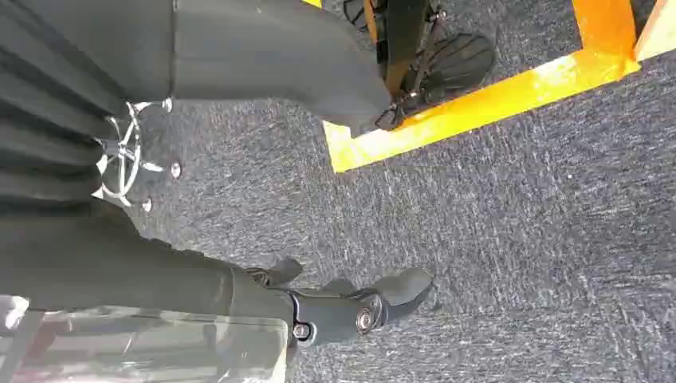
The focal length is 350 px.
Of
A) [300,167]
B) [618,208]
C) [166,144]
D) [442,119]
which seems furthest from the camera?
[166,144]

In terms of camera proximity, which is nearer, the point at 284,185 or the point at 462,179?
the point at 462,179

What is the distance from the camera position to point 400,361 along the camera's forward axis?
0.672 m

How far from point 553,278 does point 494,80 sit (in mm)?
334

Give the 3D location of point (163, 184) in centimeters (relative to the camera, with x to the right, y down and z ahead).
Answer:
(-54.2, -2.9, 106.6)

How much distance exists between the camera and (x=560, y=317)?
1.734 feet

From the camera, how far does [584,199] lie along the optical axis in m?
0.511

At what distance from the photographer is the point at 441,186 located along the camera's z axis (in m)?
0.627

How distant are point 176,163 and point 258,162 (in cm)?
33.4

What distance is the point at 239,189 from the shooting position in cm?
90.0

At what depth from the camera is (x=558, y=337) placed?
0.530 meters

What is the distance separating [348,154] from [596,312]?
49.8 centimetres

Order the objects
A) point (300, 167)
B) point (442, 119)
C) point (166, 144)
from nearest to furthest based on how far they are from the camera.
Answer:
point (442, 119), point (300, 167), point (166, 144)

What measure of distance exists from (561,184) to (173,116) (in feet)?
3.322

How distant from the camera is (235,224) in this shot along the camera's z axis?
909 mm

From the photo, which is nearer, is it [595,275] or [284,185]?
[595,275]

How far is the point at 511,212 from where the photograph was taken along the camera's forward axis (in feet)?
1.853

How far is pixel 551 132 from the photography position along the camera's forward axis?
534mm

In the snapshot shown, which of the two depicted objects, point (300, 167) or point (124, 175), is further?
point (124, 175)

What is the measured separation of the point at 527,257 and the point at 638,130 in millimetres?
236

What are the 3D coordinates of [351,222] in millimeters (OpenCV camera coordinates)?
(28, 59, 728)

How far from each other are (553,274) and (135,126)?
1191 millimetres

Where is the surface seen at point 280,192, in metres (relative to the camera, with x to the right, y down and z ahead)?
(-0.140, -0.003, 0.830)
